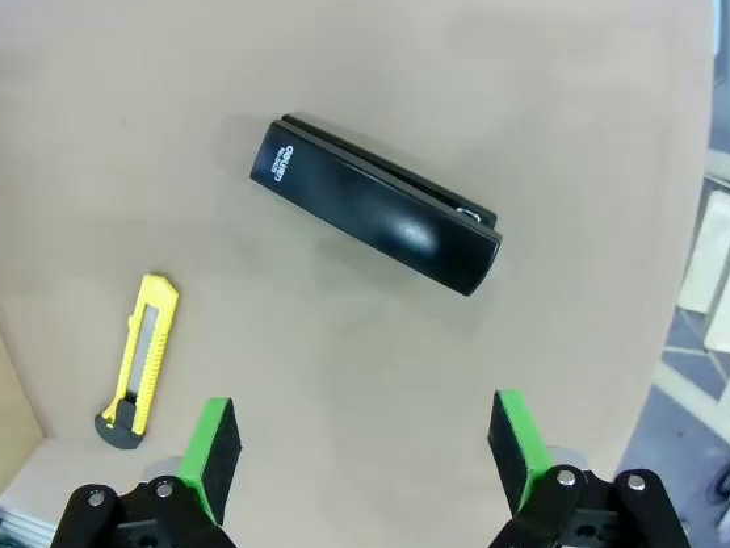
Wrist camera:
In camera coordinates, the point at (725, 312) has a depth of 72.9cm.
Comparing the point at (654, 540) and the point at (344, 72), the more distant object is the point at (344, 72).
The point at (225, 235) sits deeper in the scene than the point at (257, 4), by 4.3cm.
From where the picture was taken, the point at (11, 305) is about 27.2cm away.
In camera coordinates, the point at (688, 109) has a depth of 21.3cm.
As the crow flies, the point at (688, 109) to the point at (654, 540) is 23.9cm.
